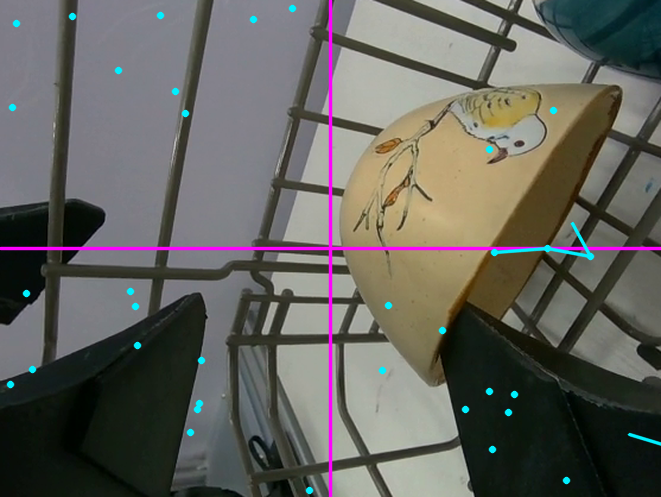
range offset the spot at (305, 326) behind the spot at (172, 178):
34.3 cm
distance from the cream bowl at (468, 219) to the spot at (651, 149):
12.5 cm
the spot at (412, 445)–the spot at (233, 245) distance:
33.8 cm
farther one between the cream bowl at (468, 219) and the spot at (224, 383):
The spot at (224, 383)
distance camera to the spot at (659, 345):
17.7 cm
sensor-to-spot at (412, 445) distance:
33.4 cm
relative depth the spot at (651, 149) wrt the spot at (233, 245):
-39.4 cm
